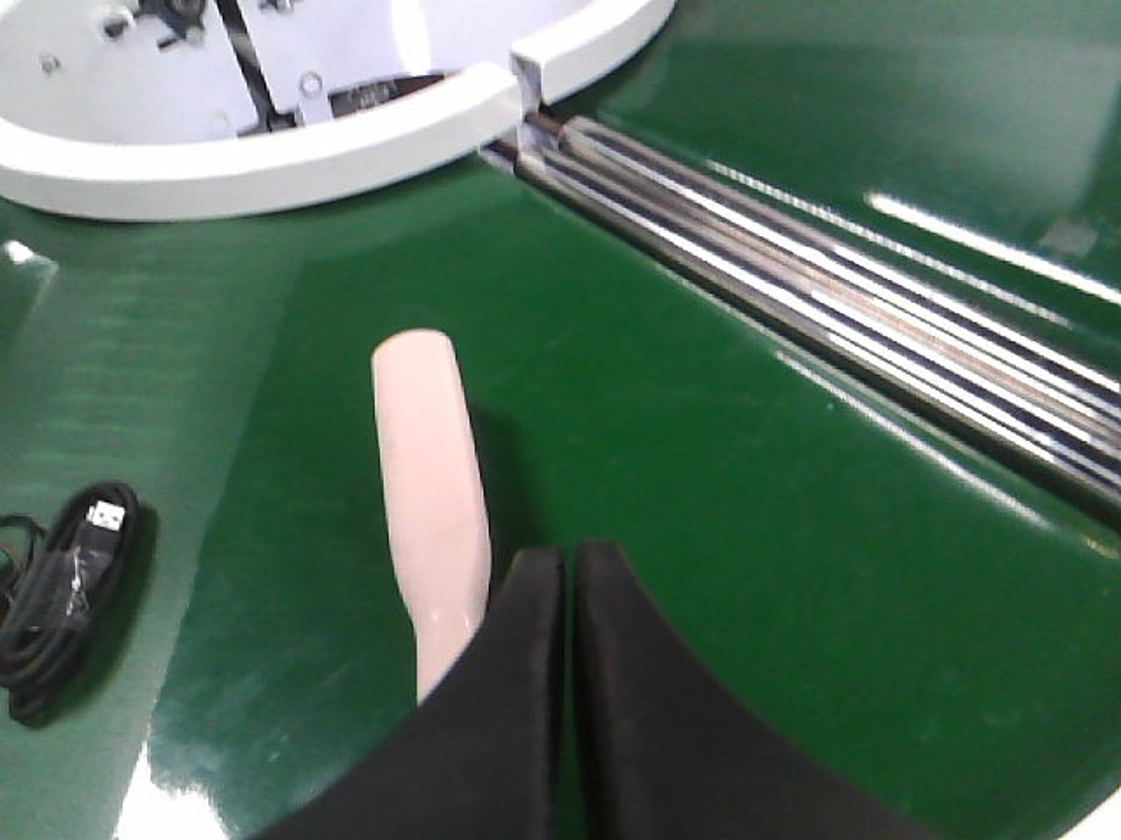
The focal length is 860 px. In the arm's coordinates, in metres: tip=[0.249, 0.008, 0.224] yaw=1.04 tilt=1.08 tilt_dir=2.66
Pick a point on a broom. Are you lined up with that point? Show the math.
Broom: at (431, 471)
Going straight down, the gripper lands: below the image
Error right in the image ≈ -0.063 m
Error up in the image ≈ 0.141 m
Image right, in the arm's axes = (cos(yaw), sin(yaw)) = (cos(1.04), sin(1.04)) = (0.506, 0.862)
Image up, in the arm's axes = (-sin(yaw), cos(yaw)) = (-0.862, 0.506)
Move = error right × image right + error up × image up = -0.063 × (0.506, 0.862) + 0.141 × (-0.862, 0.506) = (-0.153, 0.017) m
New position = tip + move = (0.249, 0.008) + (-0.153, 0.017) = (0.096, 0.025) m
Distance to move = √((-0.153)² + 0.017²) = 0.154 m
Lined up (within 0.02 m)? 0.154 ≥ 0.02, so no
